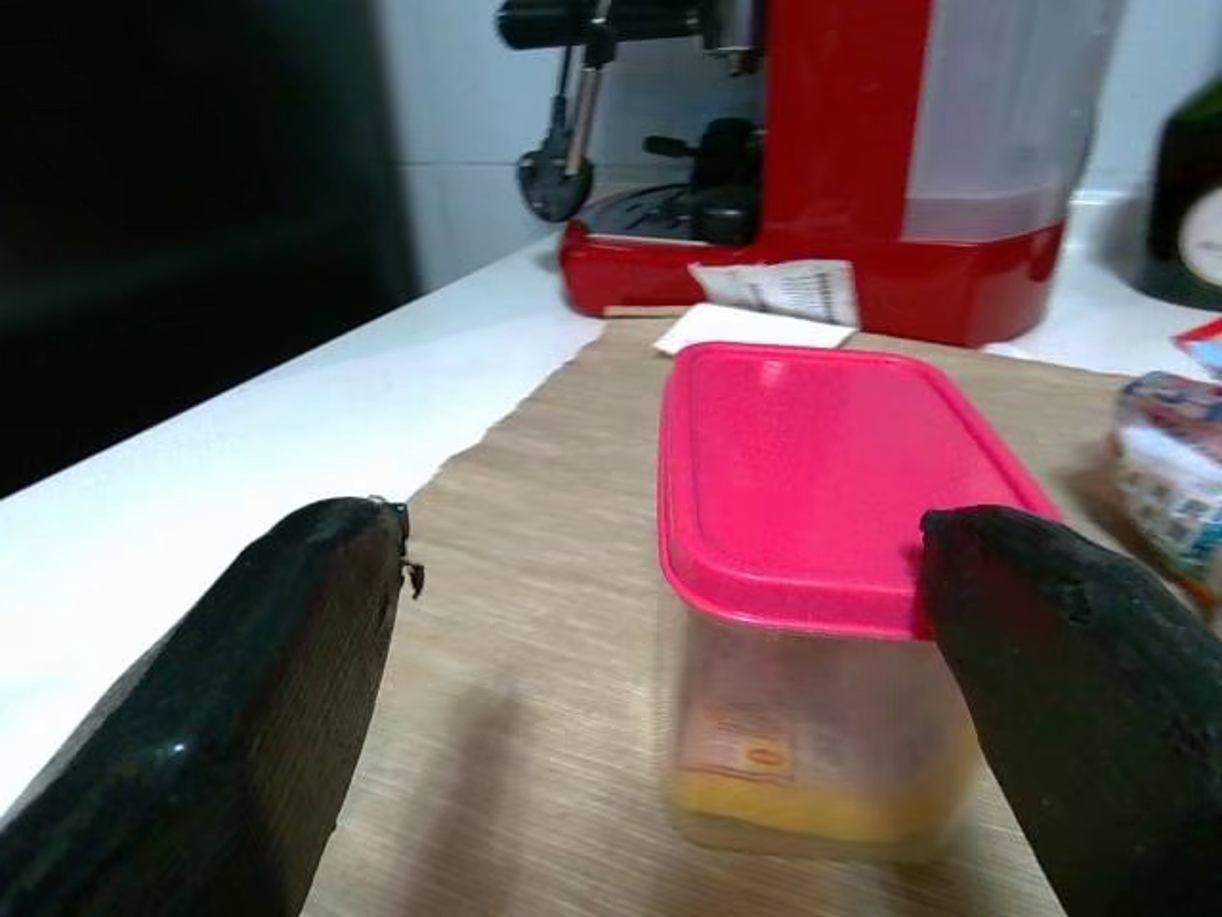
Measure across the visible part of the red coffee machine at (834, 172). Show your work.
Real span ≈ 28.7 cm
Opposite edges: (520, 172), (1079, 172)
Span in pixels = 1079 - 520 = 559 px
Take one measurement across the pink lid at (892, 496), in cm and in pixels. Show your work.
Real span ≈ 6.3 cm
Opposite edges: (659, 480), (1053, 507)
Span in pixels = sqrt((1053 - 659)^2 + (507 - 480)^2) = 395 px
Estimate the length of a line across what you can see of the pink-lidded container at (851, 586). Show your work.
Real span ≈ 10.4 cm
Opposite edges: (838, 857), (863, 353)
Span in pixels = sqrt((863 - 838)^2 + (857 - 353)^2) = 505 px
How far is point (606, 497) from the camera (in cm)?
25.3
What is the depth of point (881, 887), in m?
0.133
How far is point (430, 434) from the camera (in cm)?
30.3
